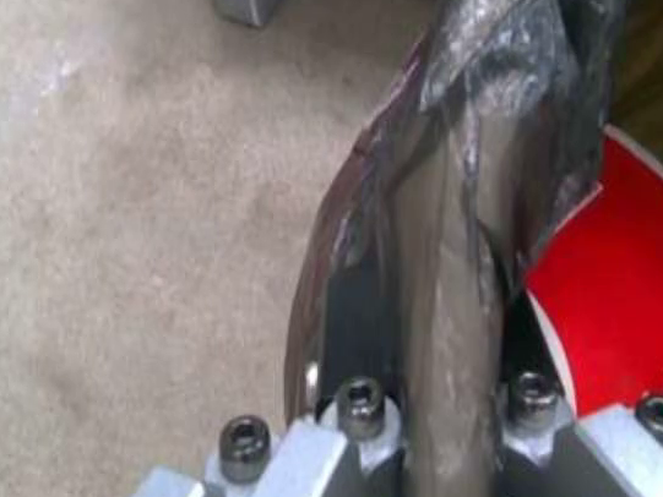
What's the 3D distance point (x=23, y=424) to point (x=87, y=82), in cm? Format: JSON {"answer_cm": 28.7}
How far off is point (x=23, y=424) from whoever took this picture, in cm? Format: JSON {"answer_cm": 44.0}
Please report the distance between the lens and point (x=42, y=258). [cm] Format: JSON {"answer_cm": 51.1}
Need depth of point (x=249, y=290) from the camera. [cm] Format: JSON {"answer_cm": 50.0}
